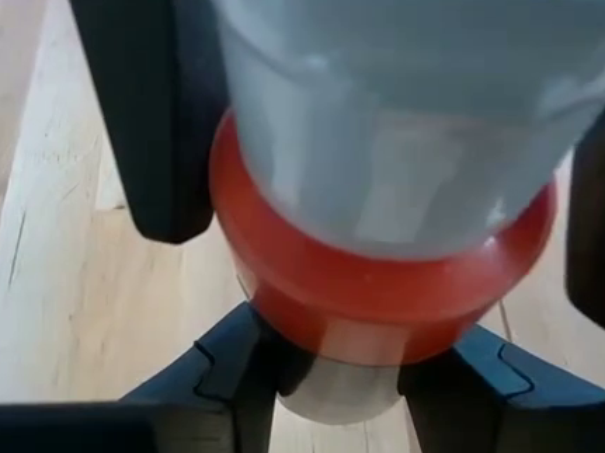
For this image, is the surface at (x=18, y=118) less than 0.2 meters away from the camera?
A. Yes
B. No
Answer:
B
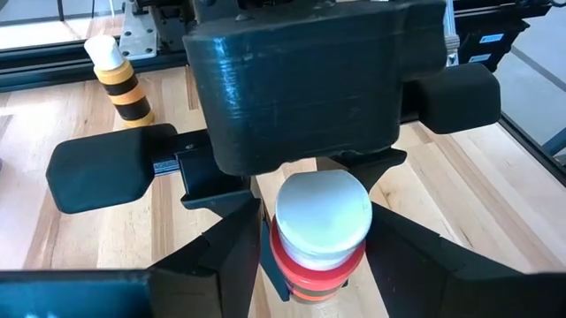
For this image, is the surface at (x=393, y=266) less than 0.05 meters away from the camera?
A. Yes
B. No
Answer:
B
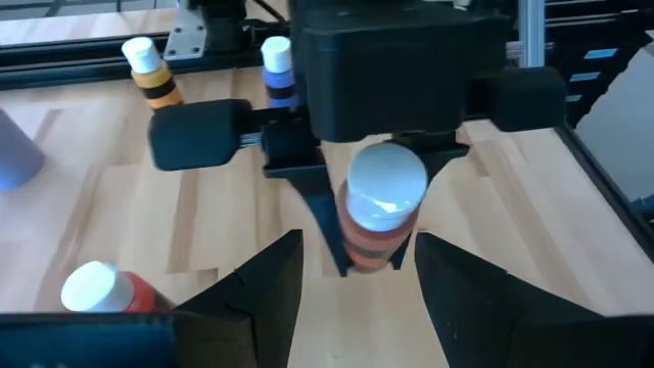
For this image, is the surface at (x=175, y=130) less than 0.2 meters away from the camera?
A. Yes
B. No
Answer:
A
